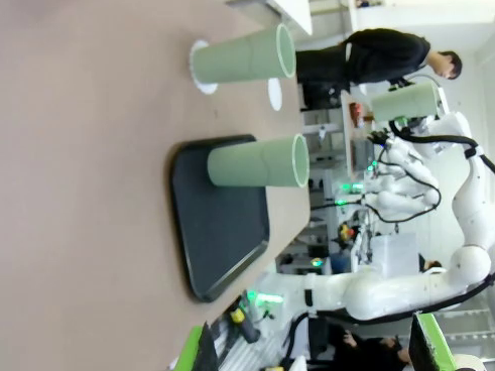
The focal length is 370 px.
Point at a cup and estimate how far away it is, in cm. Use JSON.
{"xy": [278, 161], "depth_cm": 56.8}
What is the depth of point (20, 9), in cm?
26.3
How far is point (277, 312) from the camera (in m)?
1.107
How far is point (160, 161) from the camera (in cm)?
50.3
